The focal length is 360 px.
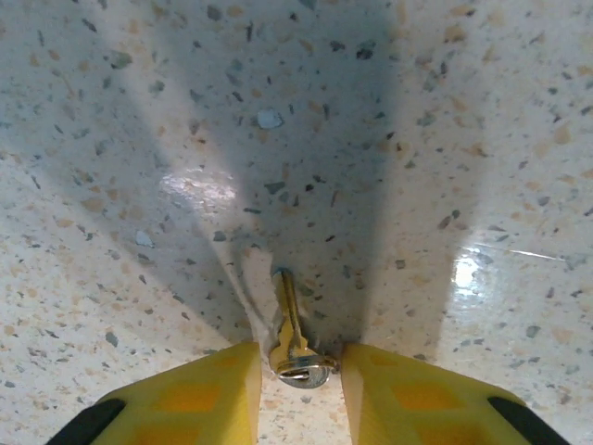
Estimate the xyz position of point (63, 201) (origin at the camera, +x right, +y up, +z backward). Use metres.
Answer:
(-0.054, 0.006, -0.083)

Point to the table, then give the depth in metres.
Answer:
[139, 139], 0.074 metres

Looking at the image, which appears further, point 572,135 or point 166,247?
point 166,247

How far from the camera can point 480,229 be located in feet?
0.23

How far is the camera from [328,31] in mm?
61

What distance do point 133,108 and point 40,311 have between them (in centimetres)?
6.7

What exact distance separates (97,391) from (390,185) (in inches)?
4.21

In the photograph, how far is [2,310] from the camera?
0.10 metres

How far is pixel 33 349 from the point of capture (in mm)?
107

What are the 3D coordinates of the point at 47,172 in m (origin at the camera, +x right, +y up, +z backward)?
(-0.056, 0.012, -0.081)

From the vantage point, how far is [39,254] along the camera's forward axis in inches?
3.58

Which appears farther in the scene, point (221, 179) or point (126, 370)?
point (126, 370)

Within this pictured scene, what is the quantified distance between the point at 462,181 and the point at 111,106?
0.07 metres

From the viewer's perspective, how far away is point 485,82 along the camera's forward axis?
6.1 cm

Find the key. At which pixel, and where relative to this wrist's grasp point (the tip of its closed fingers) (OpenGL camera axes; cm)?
(284, 306), offset (-0.4, 1.6, 0.8)

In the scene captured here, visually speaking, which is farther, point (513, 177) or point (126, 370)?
point (126, 370)

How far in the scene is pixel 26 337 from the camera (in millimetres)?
105

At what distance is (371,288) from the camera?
0.266 feet

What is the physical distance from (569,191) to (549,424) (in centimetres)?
6.3
